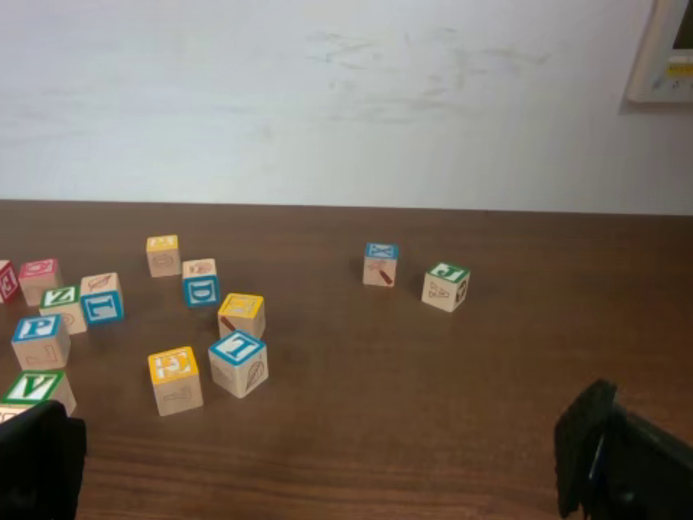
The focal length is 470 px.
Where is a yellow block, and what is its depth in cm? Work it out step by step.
Location: (173, 366)
Opposite edges: (150, 371), (194, 359)
Apparent size = √((194 − 150)² + (371 − 359)²) = 46 px
Actual size ≈ 3.0 cm
Depth = focal length × actual size ÷ apparent size = 470 × 3.0 ÷ 46 = 30.7 cm
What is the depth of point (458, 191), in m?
0.62
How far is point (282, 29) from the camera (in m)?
0.54
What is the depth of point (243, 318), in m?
0.37
